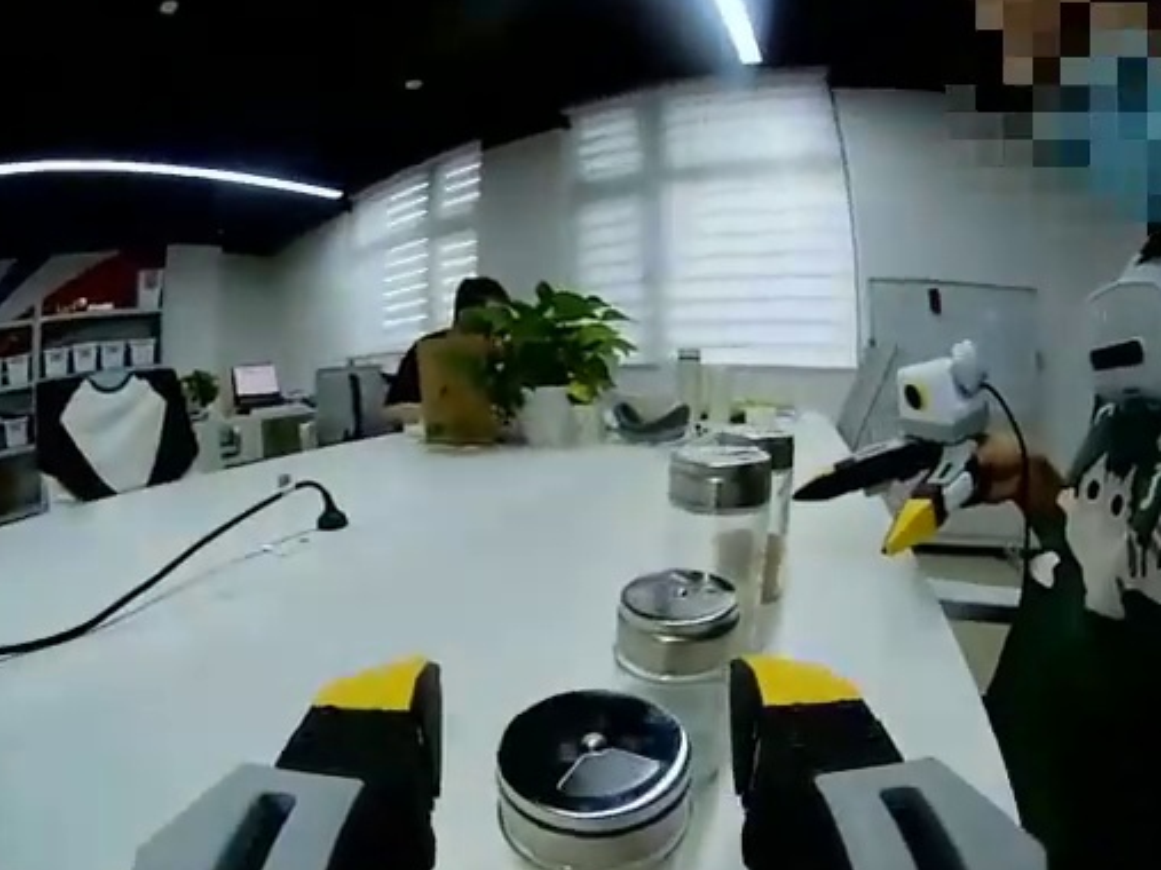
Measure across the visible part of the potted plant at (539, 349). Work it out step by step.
Physical size ≈ 30.7 cm
Opposite edges: (495, 406), (581, 296)
Size in pixels = √((581 - 495)² + (406 - 296)²) = 140 px
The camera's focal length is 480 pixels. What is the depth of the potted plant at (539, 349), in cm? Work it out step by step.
Distance from the camera = focal length · physical size / size in pixels = 480 · 30.7 / 140 = 105.3 cm
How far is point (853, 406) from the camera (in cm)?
120.6
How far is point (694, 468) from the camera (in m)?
0.233
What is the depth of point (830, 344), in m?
2.169
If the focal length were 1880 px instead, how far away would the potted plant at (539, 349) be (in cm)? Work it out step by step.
Distance from the camera = focal length · physical size / size in pixels = 1880 · 30.7 / 140 = 412.3 cm
